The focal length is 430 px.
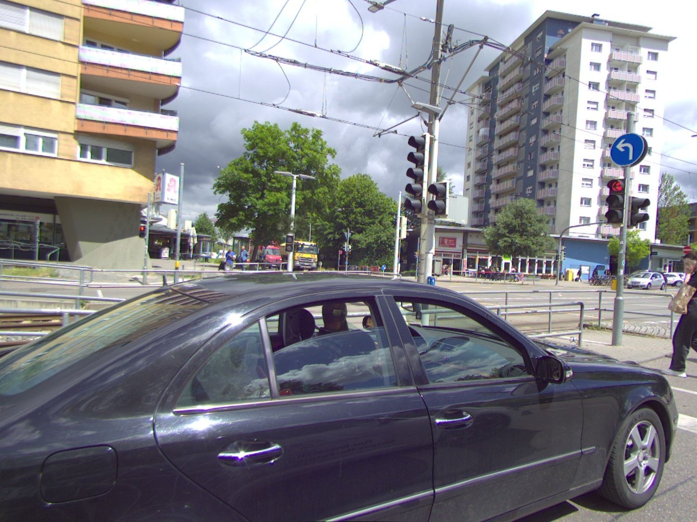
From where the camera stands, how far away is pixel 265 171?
29.8 meters

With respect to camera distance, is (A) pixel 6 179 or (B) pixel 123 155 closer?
(A) pixel 6 179

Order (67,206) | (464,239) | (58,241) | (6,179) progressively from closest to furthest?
1. (6,179)
2. (67,206)
3. (58,241)
4. (464,239)

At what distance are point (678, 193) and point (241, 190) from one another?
84.7 meters

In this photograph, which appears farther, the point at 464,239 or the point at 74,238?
the point at 464,239

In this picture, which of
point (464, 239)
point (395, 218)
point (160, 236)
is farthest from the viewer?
point (464, 239)

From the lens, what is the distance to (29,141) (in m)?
21.4

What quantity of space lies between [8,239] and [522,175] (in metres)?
70.3

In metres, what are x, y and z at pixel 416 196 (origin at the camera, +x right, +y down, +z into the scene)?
(1.18, -1.07, 7.42)

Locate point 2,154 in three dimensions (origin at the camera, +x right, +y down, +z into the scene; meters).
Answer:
(-16.48, -4.88, 20.70)

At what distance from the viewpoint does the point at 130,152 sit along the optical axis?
2323cm

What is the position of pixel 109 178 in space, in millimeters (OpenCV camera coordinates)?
(-12510, -4157, 22656)

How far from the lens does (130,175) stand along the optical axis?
75.7 feet

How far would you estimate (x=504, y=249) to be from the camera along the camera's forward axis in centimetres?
4933

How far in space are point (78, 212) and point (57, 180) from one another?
2041 millimetres

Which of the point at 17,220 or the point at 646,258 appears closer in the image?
the point at 17,220

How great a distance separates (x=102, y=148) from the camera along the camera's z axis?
22.6 m

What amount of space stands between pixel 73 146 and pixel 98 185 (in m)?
2.12

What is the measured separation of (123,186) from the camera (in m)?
22.9

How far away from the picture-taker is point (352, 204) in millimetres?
62270

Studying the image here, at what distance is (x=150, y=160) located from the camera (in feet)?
77.1

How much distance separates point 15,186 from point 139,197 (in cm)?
549

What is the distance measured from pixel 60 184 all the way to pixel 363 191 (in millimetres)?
50777
